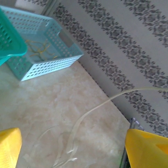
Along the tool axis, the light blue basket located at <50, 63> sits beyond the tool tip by 11.8 in.
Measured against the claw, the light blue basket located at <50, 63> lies left.
